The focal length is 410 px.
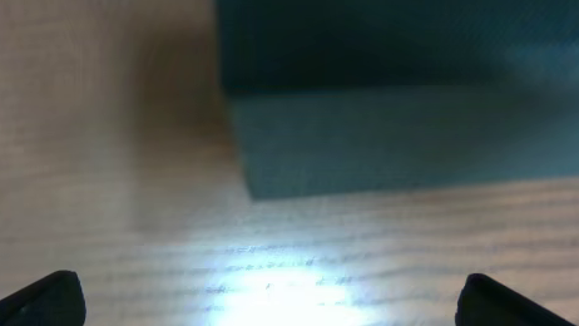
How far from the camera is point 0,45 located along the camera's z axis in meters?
0.14

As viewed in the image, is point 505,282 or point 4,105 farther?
point 505,282

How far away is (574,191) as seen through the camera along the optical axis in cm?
16.5

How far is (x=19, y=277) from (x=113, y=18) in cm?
10.6

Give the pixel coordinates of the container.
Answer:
(414, 50)

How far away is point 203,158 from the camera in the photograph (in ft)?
0.50

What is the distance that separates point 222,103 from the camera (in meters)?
0.15

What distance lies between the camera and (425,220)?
16.2cm

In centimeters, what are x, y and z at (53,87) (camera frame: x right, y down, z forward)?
(-8.9, -2.8, 14.7)

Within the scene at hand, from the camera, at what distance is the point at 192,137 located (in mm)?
152

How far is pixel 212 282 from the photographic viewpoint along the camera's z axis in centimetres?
15.8

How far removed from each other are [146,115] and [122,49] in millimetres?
26

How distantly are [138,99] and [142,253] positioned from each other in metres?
0.06

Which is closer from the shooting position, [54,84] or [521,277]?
[54,84]

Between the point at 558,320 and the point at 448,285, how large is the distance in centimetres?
9.5

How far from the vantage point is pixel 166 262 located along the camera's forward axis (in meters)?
0.16

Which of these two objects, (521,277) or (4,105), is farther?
(521,277)

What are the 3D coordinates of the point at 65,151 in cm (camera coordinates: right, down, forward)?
(-8.5, -0.5, 14.9)
